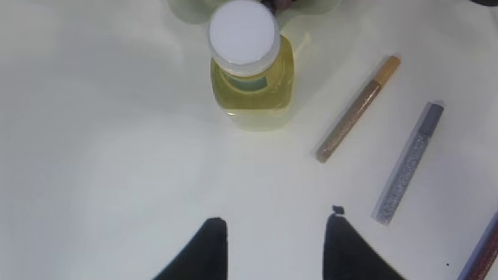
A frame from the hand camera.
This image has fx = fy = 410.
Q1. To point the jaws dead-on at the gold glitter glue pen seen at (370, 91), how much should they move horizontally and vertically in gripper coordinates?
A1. 0.099 m to the right, then 0.034 m down

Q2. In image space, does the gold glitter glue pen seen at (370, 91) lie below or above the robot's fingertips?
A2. above

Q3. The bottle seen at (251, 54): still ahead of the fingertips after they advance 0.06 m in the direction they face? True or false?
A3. true

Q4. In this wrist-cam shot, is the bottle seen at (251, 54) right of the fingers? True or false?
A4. false

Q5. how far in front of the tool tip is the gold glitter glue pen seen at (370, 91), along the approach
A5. approximately 0.304 m

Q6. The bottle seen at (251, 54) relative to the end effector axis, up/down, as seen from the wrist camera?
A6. 0.034 m up

